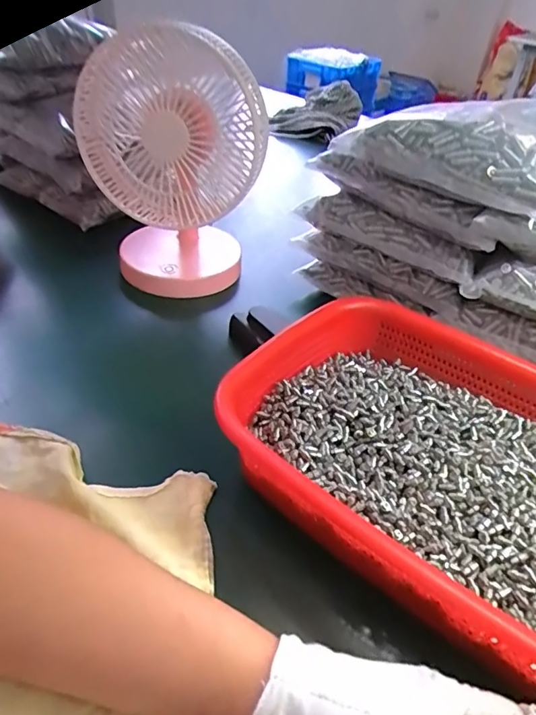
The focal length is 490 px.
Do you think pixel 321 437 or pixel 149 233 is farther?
pixel 149 233

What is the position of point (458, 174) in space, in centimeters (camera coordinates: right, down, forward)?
(14.4, -13.8, 36.9)

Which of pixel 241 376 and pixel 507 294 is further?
pixel 507 294

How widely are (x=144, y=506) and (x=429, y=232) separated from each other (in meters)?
0.319

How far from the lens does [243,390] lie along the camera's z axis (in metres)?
0.335

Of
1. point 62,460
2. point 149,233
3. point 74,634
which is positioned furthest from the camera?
point 149,233

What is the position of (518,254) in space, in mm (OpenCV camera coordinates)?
(202, -83, 394)

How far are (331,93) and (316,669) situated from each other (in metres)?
1.076

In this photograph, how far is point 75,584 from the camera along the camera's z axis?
8.74 inches

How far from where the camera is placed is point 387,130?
401mm

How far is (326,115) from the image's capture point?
1039 mm

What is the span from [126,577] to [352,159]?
0.393 metres

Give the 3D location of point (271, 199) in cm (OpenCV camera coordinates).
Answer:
(0.8, -35.2, 108.6)

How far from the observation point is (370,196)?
45.0 centimetres

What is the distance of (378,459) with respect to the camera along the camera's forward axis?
323 mm

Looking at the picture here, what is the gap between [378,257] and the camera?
1.564 feet

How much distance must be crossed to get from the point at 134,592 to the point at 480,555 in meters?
0.186

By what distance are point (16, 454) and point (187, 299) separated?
9.58 inches

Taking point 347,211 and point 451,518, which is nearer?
point 451,518

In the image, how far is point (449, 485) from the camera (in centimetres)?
30.2

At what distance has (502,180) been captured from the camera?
0.354 m

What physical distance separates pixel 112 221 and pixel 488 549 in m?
0.545

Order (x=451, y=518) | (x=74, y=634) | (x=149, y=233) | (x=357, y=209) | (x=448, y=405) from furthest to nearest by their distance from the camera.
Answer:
(x=149, y=233)
(x=357, y=209)
(x=448, y=405)
(x=451, y=518)
(x=74, y=634)
